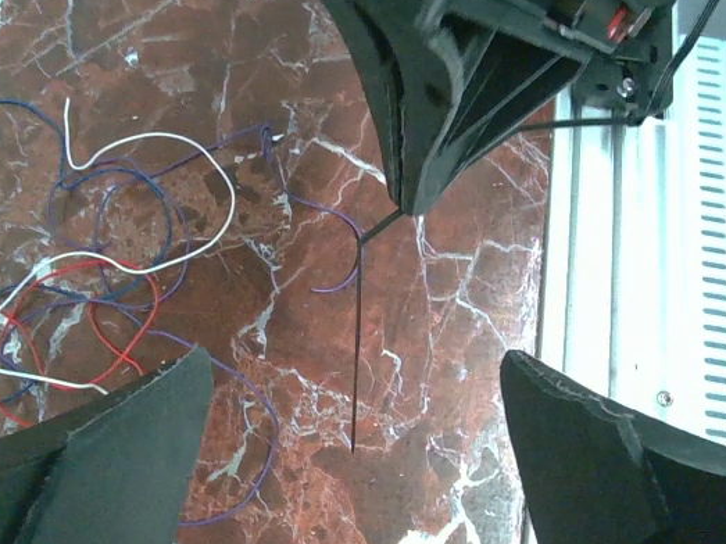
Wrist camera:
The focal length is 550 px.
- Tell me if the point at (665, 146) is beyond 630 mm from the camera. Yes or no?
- no
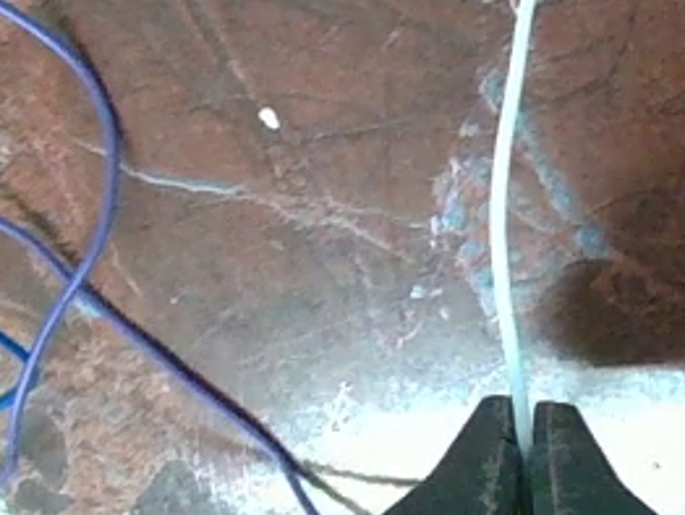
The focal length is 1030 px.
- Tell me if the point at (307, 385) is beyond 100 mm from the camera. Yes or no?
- yes
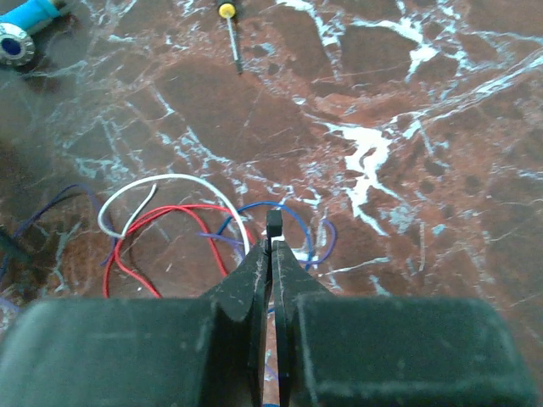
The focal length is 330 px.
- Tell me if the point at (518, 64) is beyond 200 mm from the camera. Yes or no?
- yes
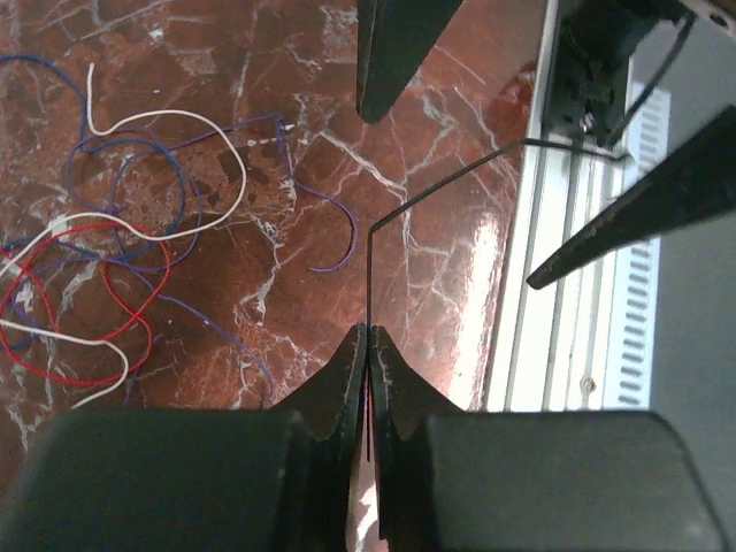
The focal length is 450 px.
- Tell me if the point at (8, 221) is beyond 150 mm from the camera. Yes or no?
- yes
